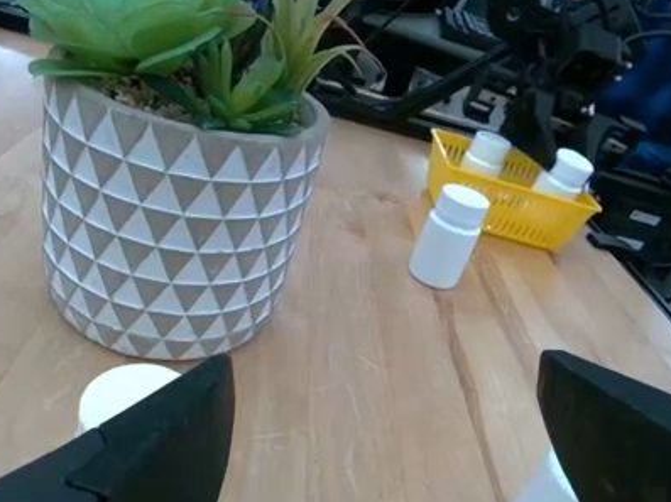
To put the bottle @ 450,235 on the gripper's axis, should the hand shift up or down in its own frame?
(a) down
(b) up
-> (a)
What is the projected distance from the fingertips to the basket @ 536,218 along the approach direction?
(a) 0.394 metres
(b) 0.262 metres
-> (a)
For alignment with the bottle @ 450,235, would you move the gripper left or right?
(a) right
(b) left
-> (a)
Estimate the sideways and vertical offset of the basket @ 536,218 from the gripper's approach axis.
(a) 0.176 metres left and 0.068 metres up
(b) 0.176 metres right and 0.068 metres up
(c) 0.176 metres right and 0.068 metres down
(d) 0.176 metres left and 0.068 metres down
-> (c)
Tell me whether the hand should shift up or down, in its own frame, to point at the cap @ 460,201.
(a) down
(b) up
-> (a)
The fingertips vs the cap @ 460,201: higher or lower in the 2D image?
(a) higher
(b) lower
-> (b)
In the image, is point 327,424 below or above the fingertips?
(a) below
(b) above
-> (a)
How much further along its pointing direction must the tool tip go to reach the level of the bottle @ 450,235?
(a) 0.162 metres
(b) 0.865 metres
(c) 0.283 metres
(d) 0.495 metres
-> (c)
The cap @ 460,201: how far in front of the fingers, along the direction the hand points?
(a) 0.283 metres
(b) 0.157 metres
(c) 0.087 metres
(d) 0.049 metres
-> (a)
